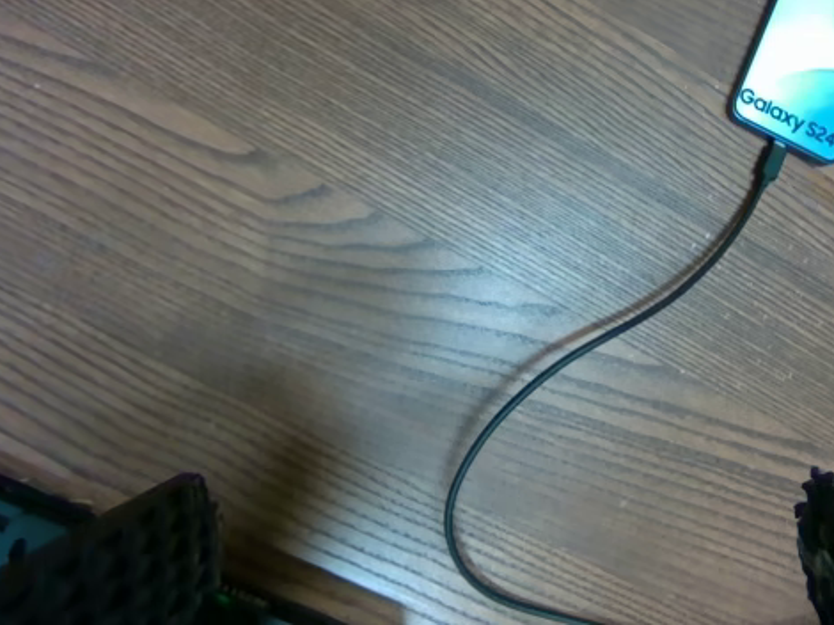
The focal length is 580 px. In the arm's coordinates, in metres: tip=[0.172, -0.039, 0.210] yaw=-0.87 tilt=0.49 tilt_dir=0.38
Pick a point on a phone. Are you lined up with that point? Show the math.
Phone: at (820, 47)
Going straight down, the gripper lands at: (422, 371)
Offset right in the picture ≈ 0.230 m
Offset up in the picture ≈ 0.191 m
Picture right, in the arm's axes = (cos(yaw), sin(yaw)) = (cos(-0.87), sin(-0.87)) = (0.645, -0.764)
Picture up, in the arm's axes = (-sin(yaw), cos(yaw)) = (0.764, 0.645)
Move = offset right * picture right + offset up * picture up = 0.230 * (0.645, -0.764) + 0.191 * (0.764, 0.645) = (0.294, -0.053) m
Target = tip + move = (0.172, -0.039) + (0.294, -0.053) = (0.466, -0.092) m
Length of the move = sqrt(0.294^2 + (-0.053)^2) = 0.299 m
Lined up (within 0.02 m)? 0.299 >= 0.02, so no
